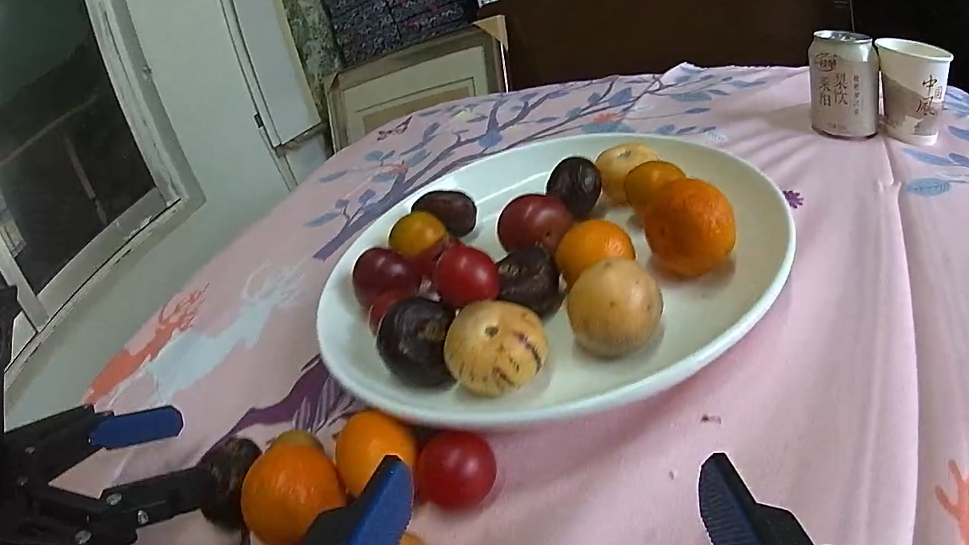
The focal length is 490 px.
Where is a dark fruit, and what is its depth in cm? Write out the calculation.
Position in the image: (414, 326)
Endpoints: (414, 385), (415, 296)
Size in the image = sqrt((415 - 414)^2 + (385 - 296)^2) = 89 px
Actual size ≈ 4.0 cm
Distance from the camera = focal length * actual size / size in the image = 490 * 4.0 / 89 = 22.0 cm
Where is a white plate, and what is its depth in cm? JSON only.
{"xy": [716, 307], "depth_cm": 21.7}
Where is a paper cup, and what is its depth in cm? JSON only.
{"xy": [912, 69], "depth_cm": 27.6}
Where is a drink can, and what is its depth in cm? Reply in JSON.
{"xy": [841, 58], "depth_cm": 30.8}
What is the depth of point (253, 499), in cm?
15.4
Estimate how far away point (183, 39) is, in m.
0.893
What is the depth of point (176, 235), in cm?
102.8
